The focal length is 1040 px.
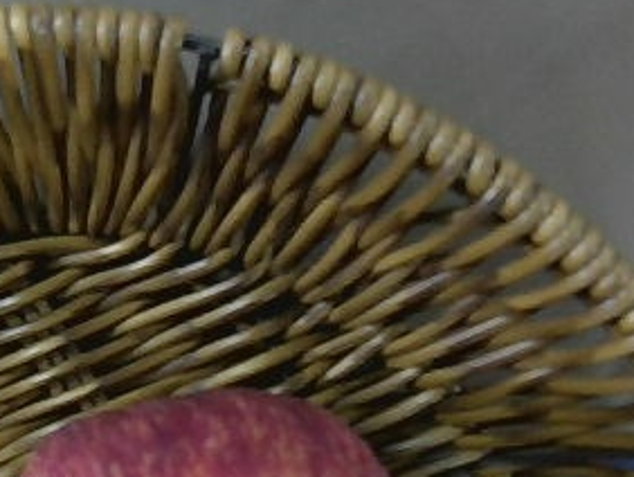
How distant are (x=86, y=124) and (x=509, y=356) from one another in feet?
0.257

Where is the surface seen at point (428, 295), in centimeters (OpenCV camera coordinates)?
(1.8, 1.0, 17.5)

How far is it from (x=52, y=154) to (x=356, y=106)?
50mm

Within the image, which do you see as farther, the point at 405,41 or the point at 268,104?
the point at 405,41

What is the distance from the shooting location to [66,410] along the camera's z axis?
0.179 metres

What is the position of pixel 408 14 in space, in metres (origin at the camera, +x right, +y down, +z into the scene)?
(0.015, -0.038, 0.186)

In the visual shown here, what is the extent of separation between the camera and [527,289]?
0.570 ft

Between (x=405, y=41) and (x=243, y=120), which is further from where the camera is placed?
(x=405, y=41)

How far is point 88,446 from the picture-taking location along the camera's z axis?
130mm

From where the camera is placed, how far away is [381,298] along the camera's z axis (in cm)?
17.8

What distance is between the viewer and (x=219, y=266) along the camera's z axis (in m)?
0.179

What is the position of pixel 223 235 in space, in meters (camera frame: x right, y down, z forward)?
(-0.016, -0.001, 0.176)

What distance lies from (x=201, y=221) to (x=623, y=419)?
0.248ft

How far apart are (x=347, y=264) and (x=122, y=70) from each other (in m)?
0.049

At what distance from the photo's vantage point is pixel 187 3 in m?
0.182

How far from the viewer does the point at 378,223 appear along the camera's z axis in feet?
0.562

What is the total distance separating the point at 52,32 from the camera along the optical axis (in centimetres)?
15.5

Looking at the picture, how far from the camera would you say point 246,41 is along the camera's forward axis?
6.28 inches

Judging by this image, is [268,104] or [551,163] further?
[551,163]

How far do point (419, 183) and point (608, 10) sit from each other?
4.9 centimetres

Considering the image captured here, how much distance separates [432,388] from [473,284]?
0.021m
